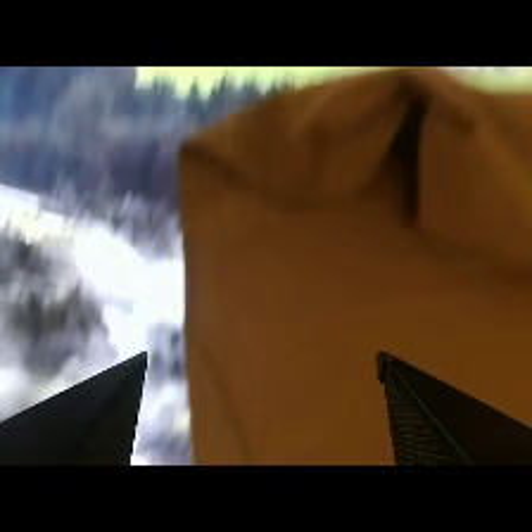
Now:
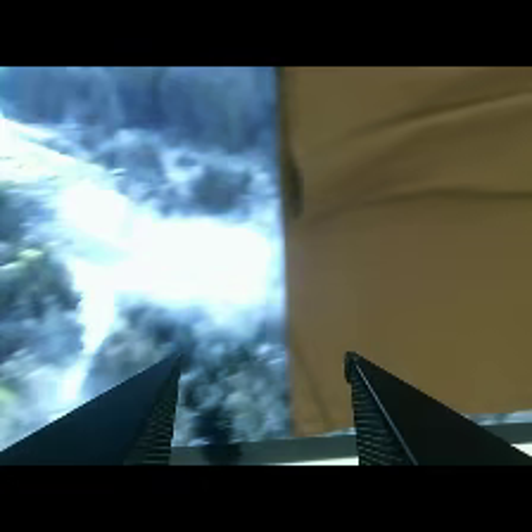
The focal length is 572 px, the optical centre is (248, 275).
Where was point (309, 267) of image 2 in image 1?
[224, 426]
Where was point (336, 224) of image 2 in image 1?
[259, 375]
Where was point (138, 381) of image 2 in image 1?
on the gripper
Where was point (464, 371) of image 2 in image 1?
out of view
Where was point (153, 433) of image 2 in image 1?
on the gripper
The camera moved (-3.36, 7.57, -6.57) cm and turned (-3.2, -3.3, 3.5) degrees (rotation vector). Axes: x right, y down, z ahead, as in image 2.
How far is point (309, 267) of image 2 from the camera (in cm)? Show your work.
In image 1: (224, 426)
Lens distortion: small
Corrected for the turn = (224, 426) rotated by (3.2, 3.3, -3.5) degrees = (265, 392)
Disparity in y = 392 - 267 = 125 px
Pixels from centre = 392 - 275 = 117 px
Depth = (focal length · move down - pixels from centre · move ahead) / disparity = (572 · 7.57 - 117 · (-6.57)) / 125 = (4330.04 - (-768.69)) / 125 = 5098.73 / 125 = 40.8 cm
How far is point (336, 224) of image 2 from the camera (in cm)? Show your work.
In image 1: (259, 375)
Lens distortion: small
Corrected for the turn = (259, 375) rotated by (3.2, 3.3, -3.5) degrees = (297, 341)
Disparity in y = 341 - 224 = 117 px
Pixels from centre = 341 - 275 = 66 px
Depth = (focal length · move down - pixels from centre · move ahead) / disparity = (572 · 7.57 - 66 · (-6.57)) / 117 = (4330.04 - (-433.62)) / 117 = 4763.66 / 117 = 40.7 cm
